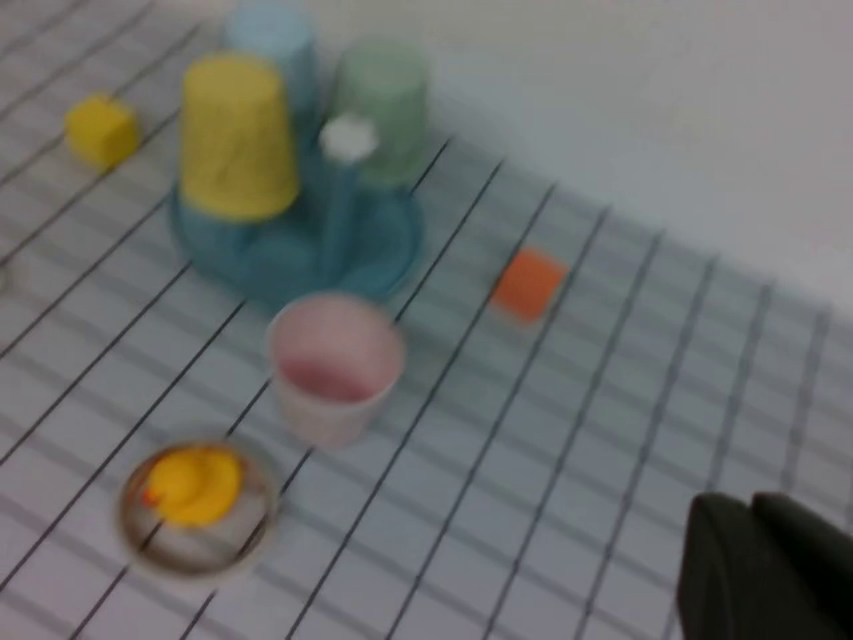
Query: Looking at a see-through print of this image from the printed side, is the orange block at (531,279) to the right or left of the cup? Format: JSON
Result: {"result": "right"}
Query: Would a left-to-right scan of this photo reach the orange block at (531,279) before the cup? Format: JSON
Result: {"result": "no"}
